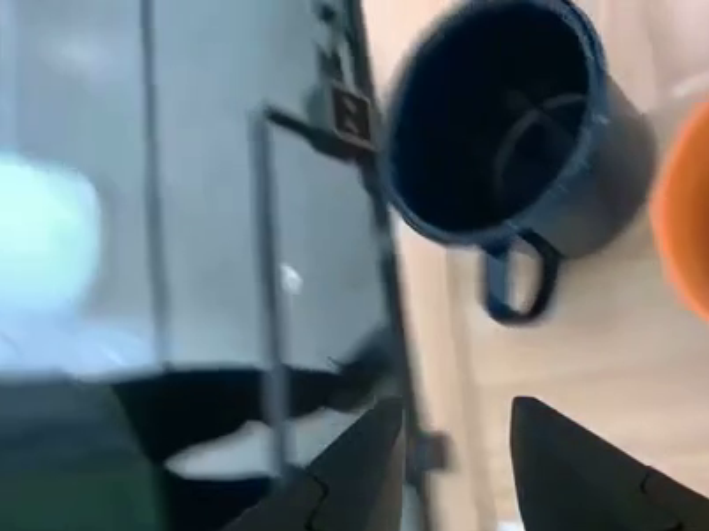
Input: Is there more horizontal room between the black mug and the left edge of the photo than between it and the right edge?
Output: Yes.
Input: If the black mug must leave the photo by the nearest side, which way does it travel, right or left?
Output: Right.
